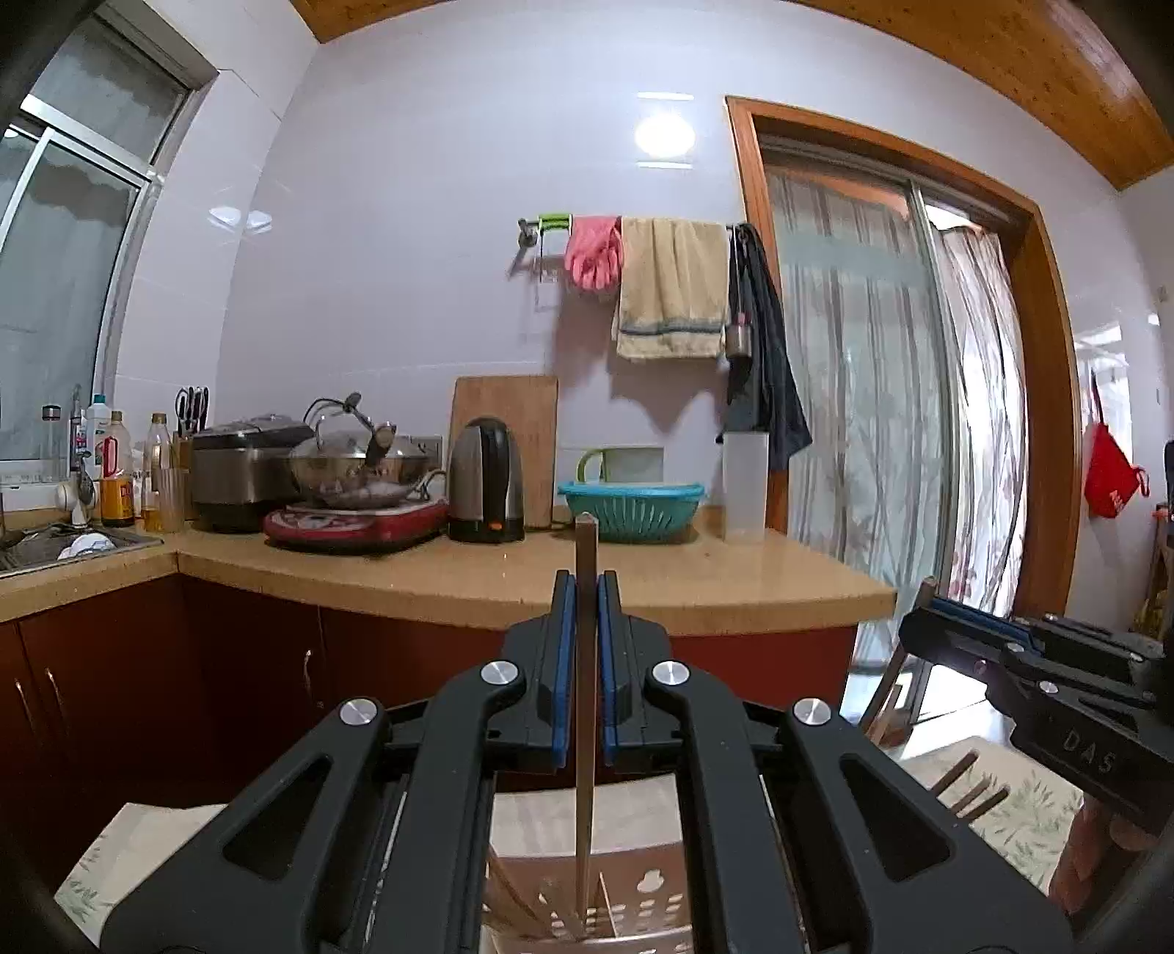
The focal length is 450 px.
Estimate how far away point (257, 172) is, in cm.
109.3
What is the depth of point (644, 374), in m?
1.064
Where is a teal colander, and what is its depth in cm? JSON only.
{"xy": [629, 511], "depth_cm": 80.6}
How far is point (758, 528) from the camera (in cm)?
81.9
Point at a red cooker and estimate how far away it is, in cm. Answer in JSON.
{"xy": [360, 507], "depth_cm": 73.4}
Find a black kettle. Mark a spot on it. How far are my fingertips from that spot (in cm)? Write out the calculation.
Where the fingertips would meet: pixel (585, 592), depth ≈ 13.1 cm
Black kettle: pixel (486, 481), depth ≈ 79.8 cm
Ahead = object depth - fingertip depth = 79.8 - 13.1 = 66.7 cm
Right of the fingertips ≈ -17.9 cm
Down from the fingertips ≈ -2.1 cm
Total distance = √(ahead² + right² + down²) = √(66.7² + (-17.9)² + (-2.1)²) = 69.1 cm
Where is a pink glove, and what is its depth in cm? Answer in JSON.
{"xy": [593, 254], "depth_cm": 93.4}
